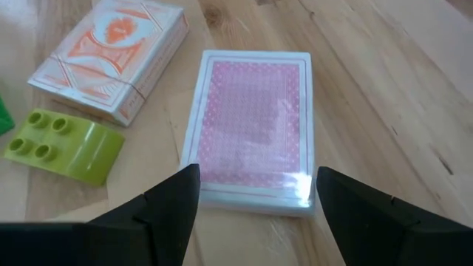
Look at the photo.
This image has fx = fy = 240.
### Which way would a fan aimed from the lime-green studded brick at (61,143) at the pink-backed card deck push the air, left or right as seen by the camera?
right

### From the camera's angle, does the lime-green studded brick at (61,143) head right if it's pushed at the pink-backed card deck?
yes

